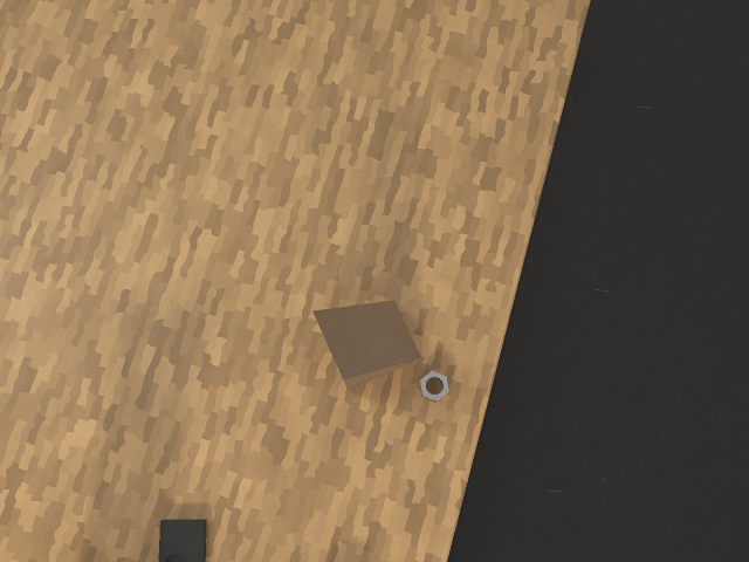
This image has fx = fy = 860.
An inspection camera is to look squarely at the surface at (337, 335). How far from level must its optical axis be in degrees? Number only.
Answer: 31
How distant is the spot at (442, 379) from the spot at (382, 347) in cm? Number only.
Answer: 8
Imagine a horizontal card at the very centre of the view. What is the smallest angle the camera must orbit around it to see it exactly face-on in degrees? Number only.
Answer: 12
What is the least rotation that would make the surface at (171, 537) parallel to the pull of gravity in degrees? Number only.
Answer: 90
